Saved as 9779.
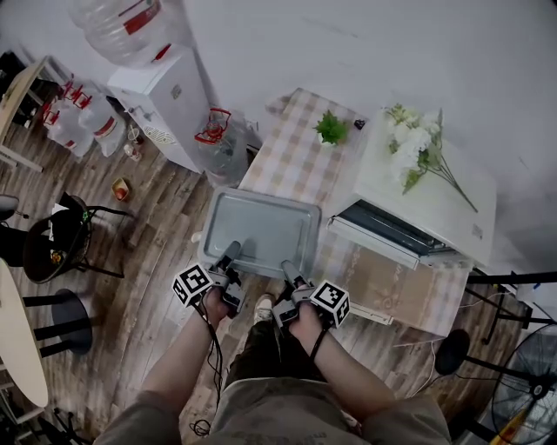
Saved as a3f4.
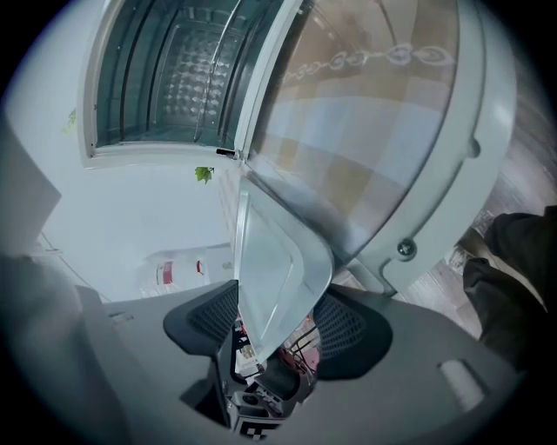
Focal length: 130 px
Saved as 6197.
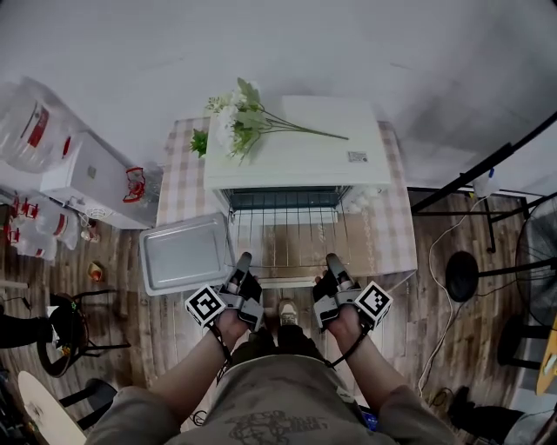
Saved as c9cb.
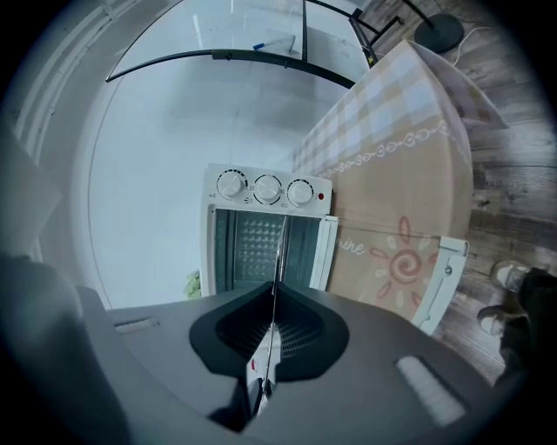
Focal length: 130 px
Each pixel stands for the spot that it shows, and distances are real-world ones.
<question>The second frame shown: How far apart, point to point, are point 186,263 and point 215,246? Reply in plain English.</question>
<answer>The distance separating point 186,263 and point 215,246 is roughly 22.2 cm.</answer>
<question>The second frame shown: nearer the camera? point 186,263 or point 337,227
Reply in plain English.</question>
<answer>Of the two, point 186,263 and point 337,227, the one nearest the camera is point 337,227.</answer>
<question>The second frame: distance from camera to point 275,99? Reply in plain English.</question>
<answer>The scene depth at point 275,99 is 13.1 cm.</answer>
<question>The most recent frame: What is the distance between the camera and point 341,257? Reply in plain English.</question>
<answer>From the lens, point 341,257 is about 23.3 cm away.</answer>
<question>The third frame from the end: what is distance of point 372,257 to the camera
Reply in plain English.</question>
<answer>The z-distance from the camera to point 372,257 is 5.9 cm.</answer>
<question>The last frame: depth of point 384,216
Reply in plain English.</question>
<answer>The depth of point 384,216 is 14.9 cm.</answer>
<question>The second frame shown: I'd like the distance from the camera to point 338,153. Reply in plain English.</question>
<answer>Relative to the camera, point 338,153 sits at a depth of 7.5 cm.</answer>
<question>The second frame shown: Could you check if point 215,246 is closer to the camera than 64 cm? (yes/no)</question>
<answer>No.</answer>
